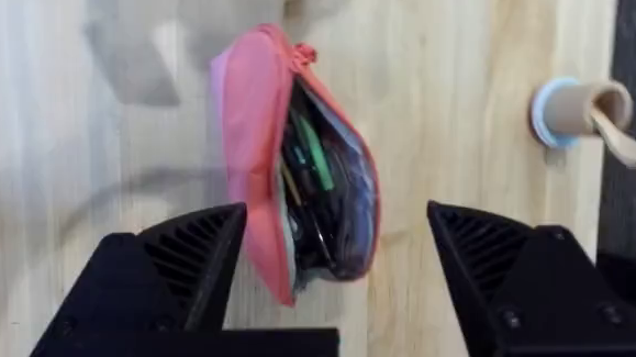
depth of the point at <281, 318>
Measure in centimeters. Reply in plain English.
The point at <281, 318> is at a depth of 39.3 centimeters.
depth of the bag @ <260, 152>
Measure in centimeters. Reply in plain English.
The bag @ <260, 152> is at a depth of 29.4 centimeters.
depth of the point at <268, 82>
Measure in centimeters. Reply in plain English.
The point at <268, 82> is at a depth of 28.7 centimeters.
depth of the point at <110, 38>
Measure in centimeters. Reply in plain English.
The point at <110, 38> is at a depth of 33.6 centimeters.
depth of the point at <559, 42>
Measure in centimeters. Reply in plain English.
The point at <559, 42> is at a depth of 45.7 centimeters.
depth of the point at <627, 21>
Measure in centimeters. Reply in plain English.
The point at <627, 21> is at a depth of 151.2 centimeters.
